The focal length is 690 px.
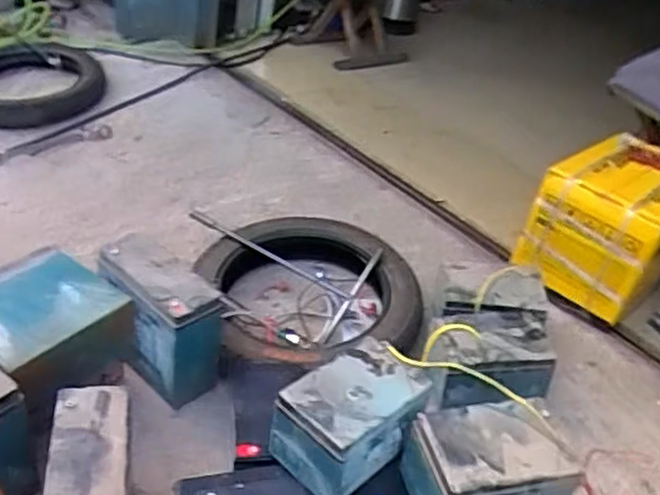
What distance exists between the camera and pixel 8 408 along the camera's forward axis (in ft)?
2.286

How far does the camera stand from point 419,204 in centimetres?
131.0

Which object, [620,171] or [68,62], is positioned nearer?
[620,171]

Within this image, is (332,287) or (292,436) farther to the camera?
(332,287)

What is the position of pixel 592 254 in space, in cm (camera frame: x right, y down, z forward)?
(40.8, 1.1, 109.0)

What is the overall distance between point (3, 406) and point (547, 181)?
2.719ft

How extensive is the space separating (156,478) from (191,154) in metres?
0.751

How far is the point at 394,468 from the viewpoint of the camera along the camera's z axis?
781 millimetres

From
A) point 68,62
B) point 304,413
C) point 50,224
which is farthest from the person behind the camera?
point 68,62

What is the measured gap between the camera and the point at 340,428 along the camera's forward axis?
0.683 m

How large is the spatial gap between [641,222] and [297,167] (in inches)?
26.26

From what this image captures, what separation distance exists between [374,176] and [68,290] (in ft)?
2.329

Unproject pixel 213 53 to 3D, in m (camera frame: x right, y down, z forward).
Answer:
(-0.277, -0.457, 1.658)

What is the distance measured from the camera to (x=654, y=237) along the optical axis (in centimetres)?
104.2

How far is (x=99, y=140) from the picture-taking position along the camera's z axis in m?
1.384

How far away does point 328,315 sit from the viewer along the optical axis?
106.8cm

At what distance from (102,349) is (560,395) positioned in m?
0.641

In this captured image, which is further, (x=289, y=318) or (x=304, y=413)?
(x=289, y=318)

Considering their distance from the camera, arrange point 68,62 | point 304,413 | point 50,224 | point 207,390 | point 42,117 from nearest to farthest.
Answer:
1. point 304,413
2. point 207,390
3. point 50,224
4. point 42,117
5. point 68,62

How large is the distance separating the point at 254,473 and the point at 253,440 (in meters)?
0.057

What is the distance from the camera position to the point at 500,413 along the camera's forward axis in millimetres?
735

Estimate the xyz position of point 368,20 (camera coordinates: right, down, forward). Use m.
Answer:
(0.113, -0.664, 2.078)

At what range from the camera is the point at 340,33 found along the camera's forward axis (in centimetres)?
200.9
